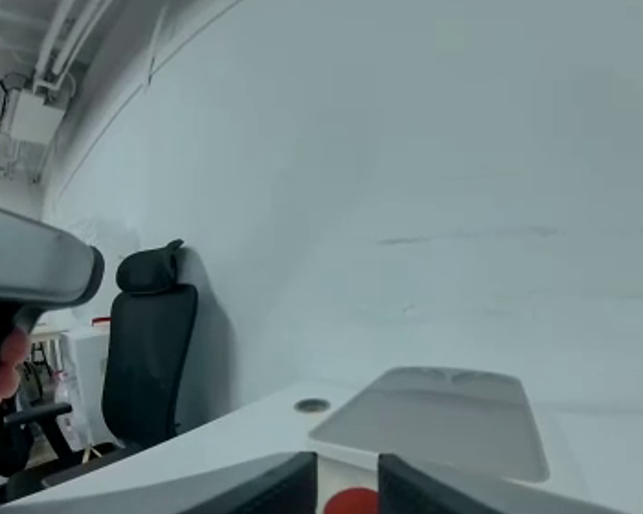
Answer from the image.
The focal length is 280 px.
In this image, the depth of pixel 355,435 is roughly 20.9 cm.
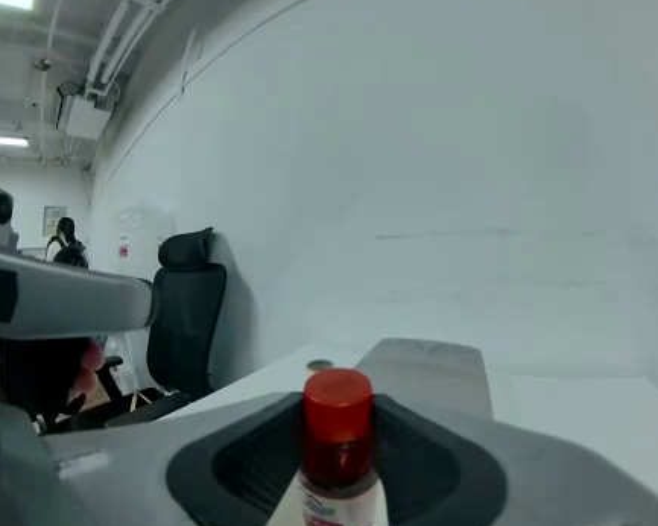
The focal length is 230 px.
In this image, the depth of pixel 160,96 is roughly 135.8 cm.
